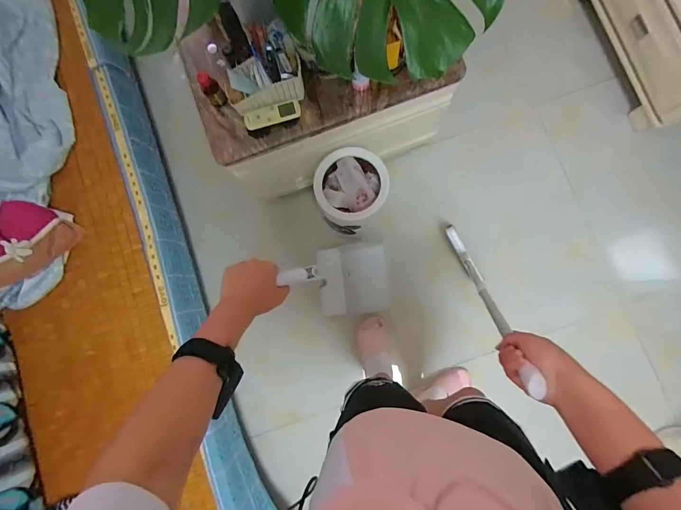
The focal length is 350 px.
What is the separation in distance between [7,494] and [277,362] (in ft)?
2.56

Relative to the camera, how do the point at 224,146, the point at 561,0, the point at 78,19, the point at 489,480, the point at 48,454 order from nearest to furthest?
1. the point at 489,480
2. the point at 224,146
3. the point at 48,454
4. the point at 78,19
5. the point at 561,0

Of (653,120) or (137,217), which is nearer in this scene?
(137,217)

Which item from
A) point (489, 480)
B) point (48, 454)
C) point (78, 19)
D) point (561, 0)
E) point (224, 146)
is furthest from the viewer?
point (561, 0)

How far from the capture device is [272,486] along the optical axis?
1.17m

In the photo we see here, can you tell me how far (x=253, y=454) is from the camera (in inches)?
47.39

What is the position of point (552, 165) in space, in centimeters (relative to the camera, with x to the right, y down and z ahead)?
(89.9, -37.9, 148.2)

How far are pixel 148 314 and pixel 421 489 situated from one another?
3.235 feet

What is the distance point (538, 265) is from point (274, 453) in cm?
135.4

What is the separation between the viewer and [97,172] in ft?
3.75

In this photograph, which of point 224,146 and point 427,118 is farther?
point 427,118

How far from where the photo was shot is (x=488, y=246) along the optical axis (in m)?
1.75

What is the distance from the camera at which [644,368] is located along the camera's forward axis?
4.026 ft

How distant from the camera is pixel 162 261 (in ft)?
3.55

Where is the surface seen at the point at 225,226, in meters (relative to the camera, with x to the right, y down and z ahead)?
(-0.494, -0.123, 1.494)

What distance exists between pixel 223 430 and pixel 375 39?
3.543ft

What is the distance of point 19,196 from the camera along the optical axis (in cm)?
105.7

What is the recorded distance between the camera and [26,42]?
1120mm

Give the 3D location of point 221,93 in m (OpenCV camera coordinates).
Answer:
(-0.295, -0.400, 0.865)

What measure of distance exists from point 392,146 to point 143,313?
98.5 centimetres

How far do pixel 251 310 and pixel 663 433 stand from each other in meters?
1.40

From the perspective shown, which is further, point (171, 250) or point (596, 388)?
point (171, 250)

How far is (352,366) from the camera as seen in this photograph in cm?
126.9
